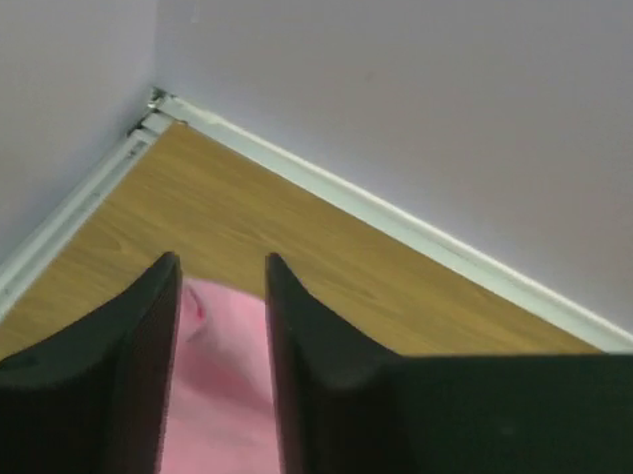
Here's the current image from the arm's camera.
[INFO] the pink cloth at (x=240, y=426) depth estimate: 384 mm
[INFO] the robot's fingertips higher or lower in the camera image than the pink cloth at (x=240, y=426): higher
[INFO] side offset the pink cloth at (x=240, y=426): 5 mm to the right
